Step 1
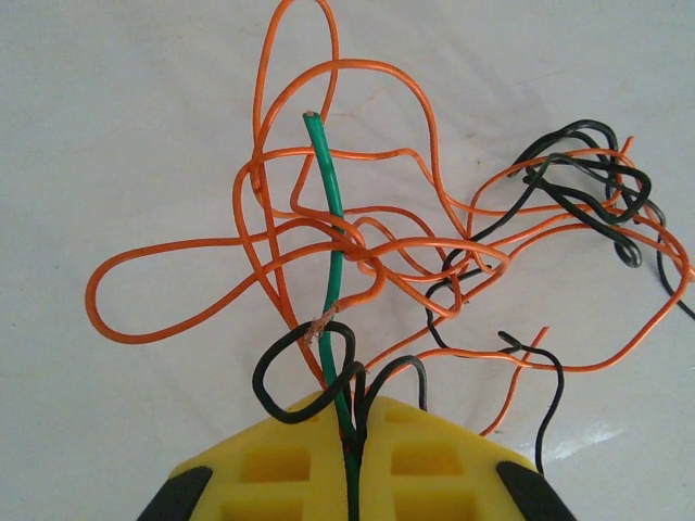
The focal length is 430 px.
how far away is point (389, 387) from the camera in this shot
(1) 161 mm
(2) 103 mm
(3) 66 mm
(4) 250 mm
(1)
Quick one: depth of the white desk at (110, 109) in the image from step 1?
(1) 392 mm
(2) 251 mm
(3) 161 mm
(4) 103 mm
(3)
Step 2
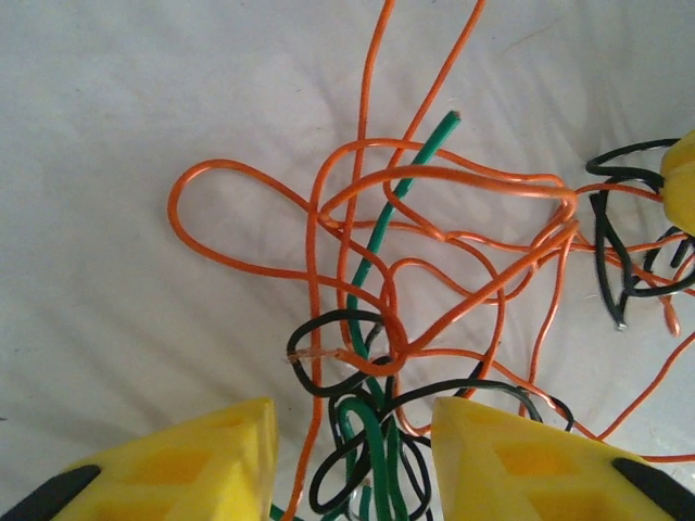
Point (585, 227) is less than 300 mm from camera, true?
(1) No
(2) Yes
(2)
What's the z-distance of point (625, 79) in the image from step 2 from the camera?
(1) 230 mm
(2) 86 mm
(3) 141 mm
(3)
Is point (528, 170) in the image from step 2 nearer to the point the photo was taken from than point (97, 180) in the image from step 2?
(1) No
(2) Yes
(1)
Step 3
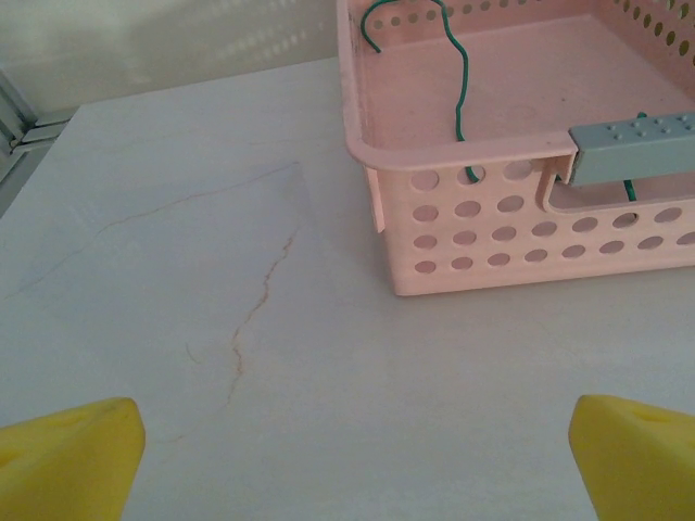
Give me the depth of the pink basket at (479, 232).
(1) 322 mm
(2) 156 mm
(2)
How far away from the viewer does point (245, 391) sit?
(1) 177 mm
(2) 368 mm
(1)
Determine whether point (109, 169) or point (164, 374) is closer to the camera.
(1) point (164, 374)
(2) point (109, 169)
(1)
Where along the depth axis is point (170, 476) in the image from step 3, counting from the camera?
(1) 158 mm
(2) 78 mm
(1)
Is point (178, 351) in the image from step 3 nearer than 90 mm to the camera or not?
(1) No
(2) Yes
(1)
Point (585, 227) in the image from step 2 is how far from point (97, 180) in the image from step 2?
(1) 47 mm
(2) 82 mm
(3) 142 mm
(3)
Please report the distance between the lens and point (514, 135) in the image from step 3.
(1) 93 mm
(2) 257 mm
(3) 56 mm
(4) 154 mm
(2)
